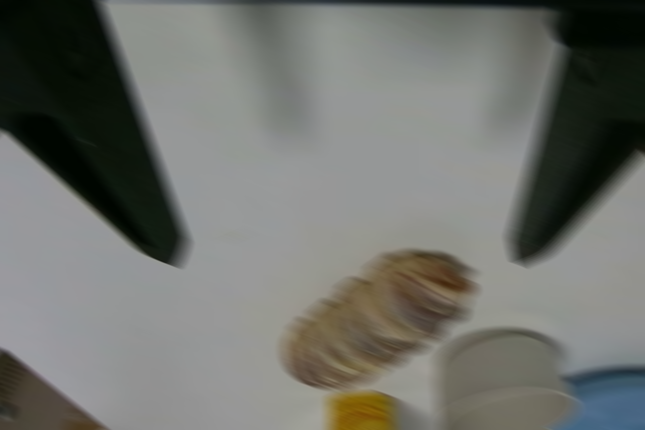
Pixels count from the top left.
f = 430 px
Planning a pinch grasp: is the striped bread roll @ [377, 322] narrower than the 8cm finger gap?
yes
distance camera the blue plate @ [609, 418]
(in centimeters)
About 52.8cm from the camera.
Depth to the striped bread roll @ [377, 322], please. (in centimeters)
Estimated at 26.9cm.
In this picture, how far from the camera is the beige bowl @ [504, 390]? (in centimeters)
It's 31.5cm away.
